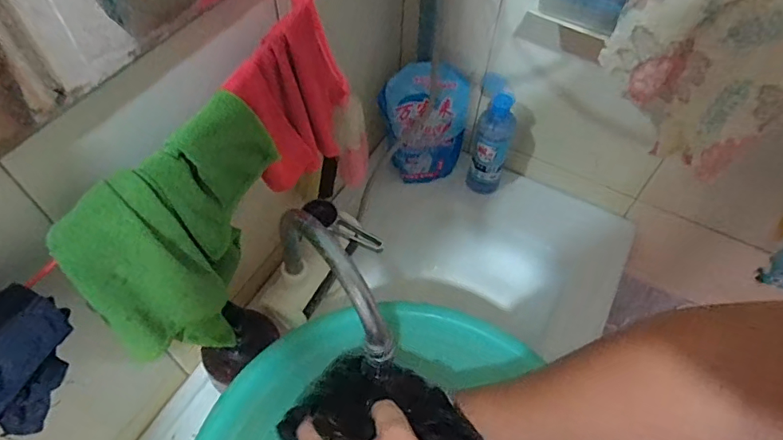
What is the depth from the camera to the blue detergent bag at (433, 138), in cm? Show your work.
Edges: (424, 61), (424, 182)
Actual size across the line of sight ≈ 17.2 cm
Size in the image = 182 - 61 = 121 px
Focal length ≈ 500 px
Distance = focal length × actual size / size in the image = 500 × 17.2 / 121 = 71.1 cm
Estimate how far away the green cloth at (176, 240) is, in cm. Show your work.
Edges: (79, 293), (274, 144)
Actual size across the line of sight ≈ 18.2 cm
Size in the image = √((274 - 79)² + (293 - 144)²) = 245 px
Distance = focal length × actual size / size in the image = 500 × 18.2 / 245 = 37.1 cm
